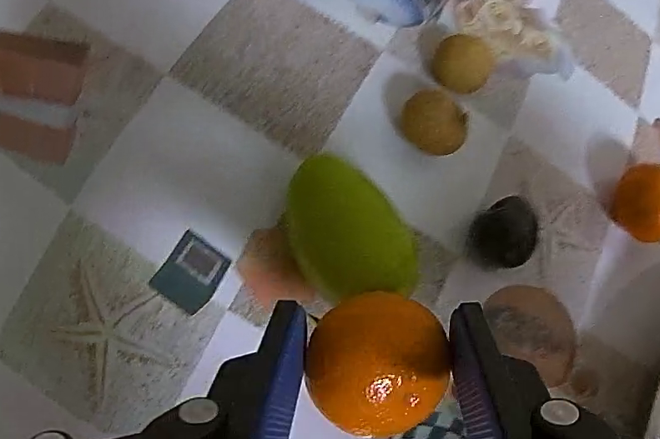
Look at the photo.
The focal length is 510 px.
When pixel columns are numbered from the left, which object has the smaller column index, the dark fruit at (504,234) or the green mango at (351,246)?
the green mango
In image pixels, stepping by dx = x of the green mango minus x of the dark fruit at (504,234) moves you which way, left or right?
left
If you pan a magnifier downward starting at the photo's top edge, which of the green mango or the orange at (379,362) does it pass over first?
the green mango
